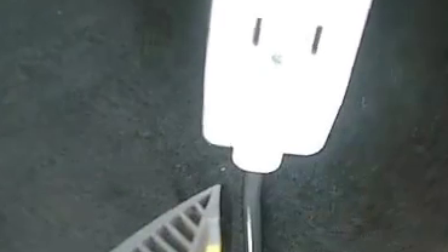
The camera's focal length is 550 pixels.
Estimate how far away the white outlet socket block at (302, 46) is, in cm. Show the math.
Real size ≈ 3.1 cm
Endpoints: (209, 31), (355, 55)
Size in pixels = √((355 - 209)² + (55 - 31)²) = 148 px
Depth = focal length · real size / size in pixels = 550 · 3.1 / 148 = 11.5 cm
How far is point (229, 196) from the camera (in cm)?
15.7
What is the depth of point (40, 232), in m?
0.160
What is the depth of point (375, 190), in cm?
15.9
